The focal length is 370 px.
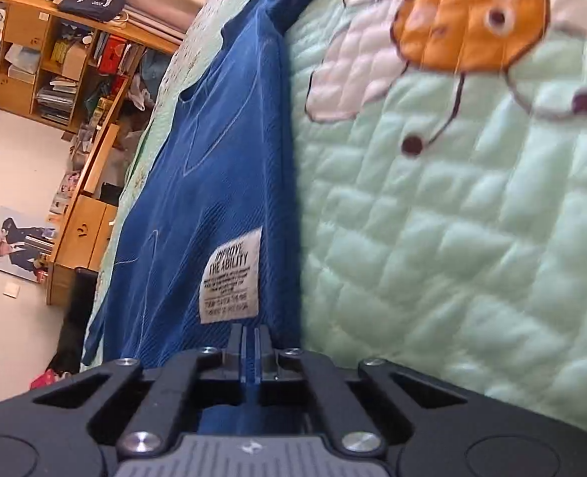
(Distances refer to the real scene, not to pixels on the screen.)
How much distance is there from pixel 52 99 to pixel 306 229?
286.3cm

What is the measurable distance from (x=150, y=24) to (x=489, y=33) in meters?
2.575

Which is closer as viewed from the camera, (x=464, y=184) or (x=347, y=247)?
(x=464, y=184)

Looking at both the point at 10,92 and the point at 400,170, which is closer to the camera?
the point at 400,170

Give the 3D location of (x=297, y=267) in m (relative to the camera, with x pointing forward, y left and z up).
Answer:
(0.160, -0.002, -0.012)

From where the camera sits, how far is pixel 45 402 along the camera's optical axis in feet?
0.198

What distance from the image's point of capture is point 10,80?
198.2 centimetres

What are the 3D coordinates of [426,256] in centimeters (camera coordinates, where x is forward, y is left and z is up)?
(10.5, -3.9, -0.5)

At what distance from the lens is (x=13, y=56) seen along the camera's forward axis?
6.032 feet

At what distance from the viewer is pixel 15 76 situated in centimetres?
196.4

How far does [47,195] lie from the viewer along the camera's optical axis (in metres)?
2.101

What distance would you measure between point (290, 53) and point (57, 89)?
2.700 meters

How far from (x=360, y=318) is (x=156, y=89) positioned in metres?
2.564

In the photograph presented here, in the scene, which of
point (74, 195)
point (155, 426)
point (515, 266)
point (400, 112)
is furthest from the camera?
point (74, 195)

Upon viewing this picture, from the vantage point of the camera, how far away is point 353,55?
169 mm

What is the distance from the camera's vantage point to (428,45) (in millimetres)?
125

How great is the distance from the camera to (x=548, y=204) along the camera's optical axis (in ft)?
0.248

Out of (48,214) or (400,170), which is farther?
(48,214)

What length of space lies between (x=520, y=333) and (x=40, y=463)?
10.0cm

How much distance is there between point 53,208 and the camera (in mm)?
2083

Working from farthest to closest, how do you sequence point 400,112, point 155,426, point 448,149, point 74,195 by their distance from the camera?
point 74,195
point 400,112
point 448,149
point 155,426

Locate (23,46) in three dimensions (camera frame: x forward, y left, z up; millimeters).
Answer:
(1816, 1798, 1342)

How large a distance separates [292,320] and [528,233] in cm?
9.1
